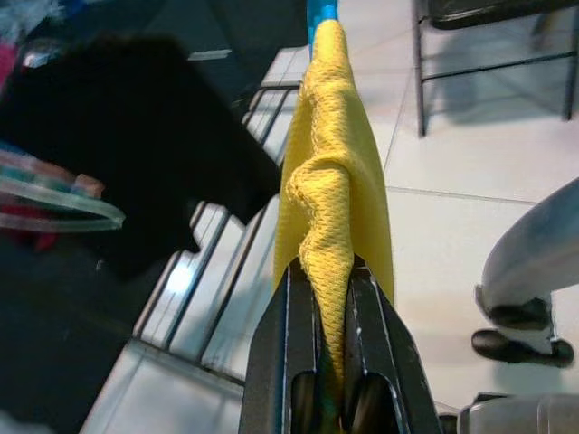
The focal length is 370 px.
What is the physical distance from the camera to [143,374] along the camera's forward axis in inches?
41.21

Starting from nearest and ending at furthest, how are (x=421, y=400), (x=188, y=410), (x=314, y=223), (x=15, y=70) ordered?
1. (x=421, y=400)
2. (x=314, y=223)
3. (x=15, y=70)
4. (x=188, y=410)

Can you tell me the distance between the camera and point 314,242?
8.1 centimetres

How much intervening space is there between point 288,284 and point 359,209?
0.120 feet

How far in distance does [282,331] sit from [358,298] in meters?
0.017

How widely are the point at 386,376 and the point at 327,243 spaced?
0.029 m

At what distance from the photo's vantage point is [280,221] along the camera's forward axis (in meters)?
0.116

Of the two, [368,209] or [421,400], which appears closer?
[421,400]

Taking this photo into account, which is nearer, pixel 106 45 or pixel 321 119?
pixel 321 119

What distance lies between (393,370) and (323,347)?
0.050 feet

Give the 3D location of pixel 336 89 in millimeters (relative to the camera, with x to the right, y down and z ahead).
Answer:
(14, -39, 115)

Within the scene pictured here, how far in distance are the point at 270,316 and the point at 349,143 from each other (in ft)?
0.174

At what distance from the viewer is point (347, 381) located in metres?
0.070

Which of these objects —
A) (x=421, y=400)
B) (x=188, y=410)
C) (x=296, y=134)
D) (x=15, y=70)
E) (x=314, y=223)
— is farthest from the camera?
(x=188, y=410)

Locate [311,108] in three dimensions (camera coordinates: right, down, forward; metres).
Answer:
(0.006, -0.034, 0.121)

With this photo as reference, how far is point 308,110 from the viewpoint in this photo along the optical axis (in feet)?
0.404

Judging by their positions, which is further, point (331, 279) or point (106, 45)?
point (106, 45)

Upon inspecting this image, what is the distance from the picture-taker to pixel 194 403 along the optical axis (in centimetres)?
95.0

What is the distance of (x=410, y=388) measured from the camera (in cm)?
6.2

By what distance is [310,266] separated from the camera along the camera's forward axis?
0.261 feet

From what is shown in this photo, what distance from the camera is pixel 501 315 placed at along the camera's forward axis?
556 millimetres

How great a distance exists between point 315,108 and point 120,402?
117.5 cm

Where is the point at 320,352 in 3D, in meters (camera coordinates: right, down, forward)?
(0.006, 0.028, 0.074)
